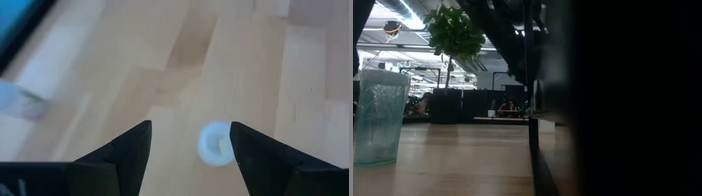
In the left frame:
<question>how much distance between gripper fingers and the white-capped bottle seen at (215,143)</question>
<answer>Around 3.5 in to the white-capped bottle seen at (215,143).</answer>
